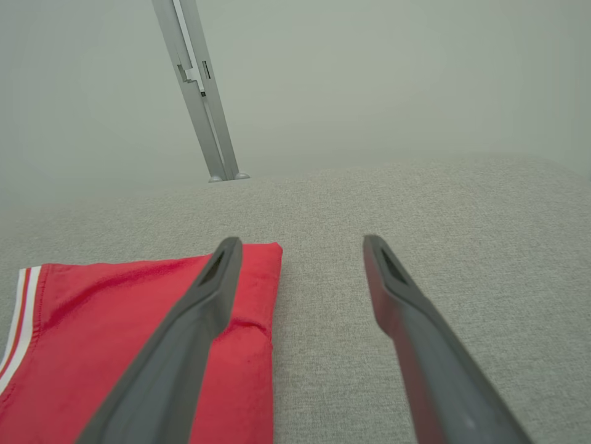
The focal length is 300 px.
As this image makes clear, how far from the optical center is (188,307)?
7.6 cm

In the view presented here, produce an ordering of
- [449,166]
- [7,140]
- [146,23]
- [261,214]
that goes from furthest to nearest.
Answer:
[7,140]
[146,23]
[449,166]
[261,214]

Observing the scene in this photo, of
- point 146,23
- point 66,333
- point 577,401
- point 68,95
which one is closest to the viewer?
point 577,401

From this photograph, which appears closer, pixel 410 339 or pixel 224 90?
pixel 410 339

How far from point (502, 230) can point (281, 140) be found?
52.6 centimetres

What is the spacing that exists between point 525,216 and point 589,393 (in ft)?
0.591

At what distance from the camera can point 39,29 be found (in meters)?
0.584

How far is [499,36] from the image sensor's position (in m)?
0.588

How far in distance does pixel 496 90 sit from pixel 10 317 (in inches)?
34.48

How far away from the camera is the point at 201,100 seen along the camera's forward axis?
26.33 inches

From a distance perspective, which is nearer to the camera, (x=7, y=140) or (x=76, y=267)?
(x=76, y=267)

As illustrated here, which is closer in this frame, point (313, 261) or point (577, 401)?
point (577, 401)

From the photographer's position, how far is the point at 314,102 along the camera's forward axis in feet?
2.184

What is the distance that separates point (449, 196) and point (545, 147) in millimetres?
581

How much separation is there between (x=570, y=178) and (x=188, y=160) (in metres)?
0.721

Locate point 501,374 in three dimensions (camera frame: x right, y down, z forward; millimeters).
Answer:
(129, 96, 189)

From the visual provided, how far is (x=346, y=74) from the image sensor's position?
0.632m

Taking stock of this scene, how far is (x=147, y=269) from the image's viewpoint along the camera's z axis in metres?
0.254

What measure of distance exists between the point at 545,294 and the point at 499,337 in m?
0.061

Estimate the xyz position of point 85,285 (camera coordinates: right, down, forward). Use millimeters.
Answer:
(-171, 52, 242)

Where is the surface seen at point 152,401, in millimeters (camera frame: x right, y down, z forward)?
(-27, 33, 55)

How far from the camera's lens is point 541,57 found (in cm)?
60.6

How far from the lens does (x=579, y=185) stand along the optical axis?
1.148 ft
